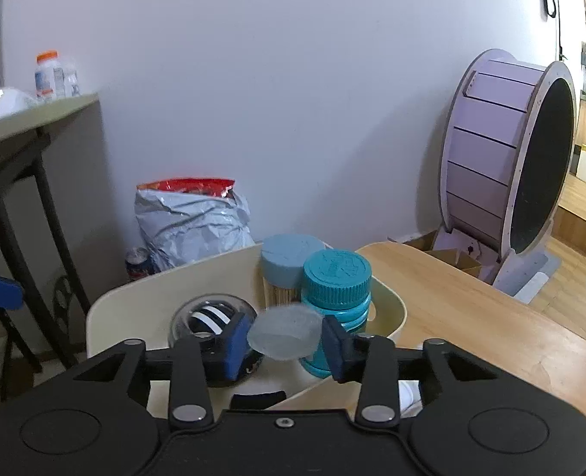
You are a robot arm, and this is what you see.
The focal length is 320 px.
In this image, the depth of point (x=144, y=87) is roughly fifty-eight centimetres.
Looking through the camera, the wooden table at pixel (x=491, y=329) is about twenty-seven centimetres away.
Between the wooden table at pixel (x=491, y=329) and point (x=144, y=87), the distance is seventy-three centimetres.
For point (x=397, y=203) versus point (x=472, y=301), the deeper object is point (x=397, y=203).
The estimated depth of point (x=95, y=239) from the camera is sixty-seven centimetres.
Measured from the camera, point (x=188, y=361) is eight centimetres away.
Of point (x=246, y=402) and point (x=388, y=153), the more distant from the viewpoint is point (x=388, y=153).
